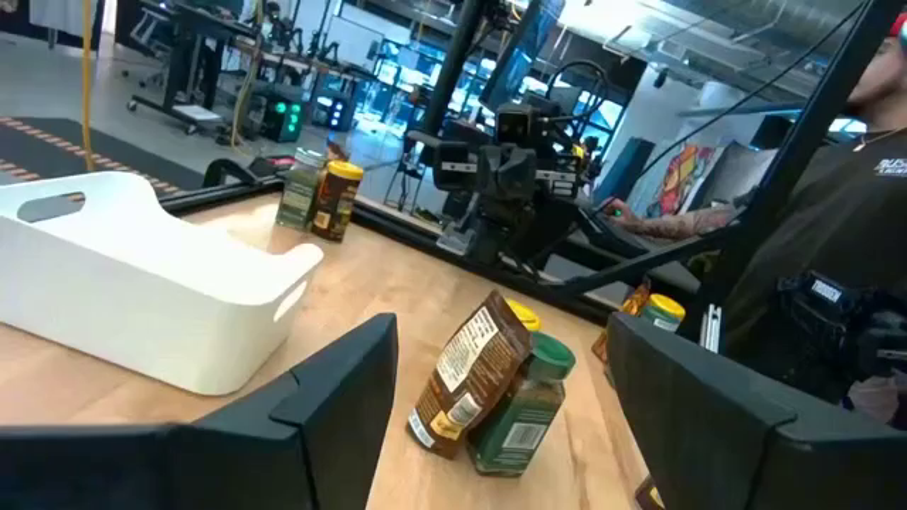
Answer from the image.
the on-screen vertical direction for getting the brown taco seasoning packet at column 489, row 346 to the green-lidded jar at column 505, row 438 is down
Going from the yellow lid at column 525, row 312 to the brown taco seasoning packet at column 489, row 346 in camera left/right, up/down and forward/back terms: 3.0 cm to the left, 2.0 cm down and 3.4 cm back.
